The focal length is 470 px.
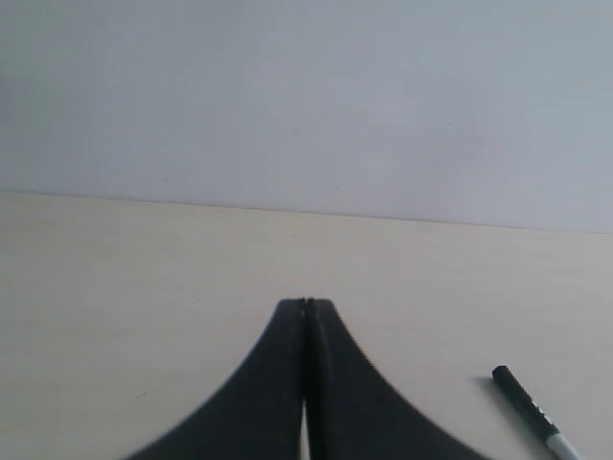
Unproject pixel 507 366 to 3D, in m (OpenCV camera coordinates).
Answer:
(0.193, 0.151, 0.454)

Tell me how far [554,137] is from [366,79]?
31.0 centimetres

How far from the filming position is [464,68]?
2.083ft

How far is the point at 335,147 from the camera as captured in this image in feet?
2.18

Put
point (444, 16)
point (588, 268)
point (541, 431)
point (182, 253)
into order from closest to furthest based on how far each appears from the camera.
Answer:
point (541, 431) → point (182, 253) → point (444, 16) → point (588, 268)

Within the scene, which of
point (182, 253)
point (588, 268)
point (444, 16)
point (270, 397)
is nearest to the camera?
point (270, 397)

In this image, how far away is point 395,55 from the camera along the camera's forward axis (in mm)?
612

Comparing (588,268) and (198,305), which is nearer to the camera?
(198,305)

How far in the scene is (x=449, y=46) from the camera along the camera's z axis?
61.7cm

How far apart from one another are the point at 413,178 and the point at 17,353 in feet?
1.76

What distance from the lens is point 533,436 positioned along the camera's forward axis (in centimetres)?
38.0

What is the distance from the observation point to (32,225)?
1.836ft

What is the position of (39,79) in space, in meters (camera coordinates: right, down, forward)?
(-0.314, -0.153, 0.564)

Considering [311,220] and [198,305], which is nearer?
[198,305]

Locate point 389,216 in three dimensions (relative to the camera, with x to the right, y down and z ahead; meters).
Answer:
(0.132, 0.011, 0.737)

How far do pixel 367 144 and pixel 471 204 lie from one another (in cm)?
21.1

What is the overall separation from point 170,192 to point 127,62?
179mm

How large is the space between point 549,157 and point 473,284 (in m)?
0.27

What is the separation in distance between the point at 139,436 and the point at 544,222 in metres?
0.70

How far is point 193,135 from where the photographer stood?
2.051 feet

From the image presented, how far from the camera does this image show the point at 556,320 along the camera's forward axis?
542 mm

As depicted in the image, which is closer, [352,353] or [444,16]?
[352,353]

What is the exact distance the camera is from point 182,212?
649mm
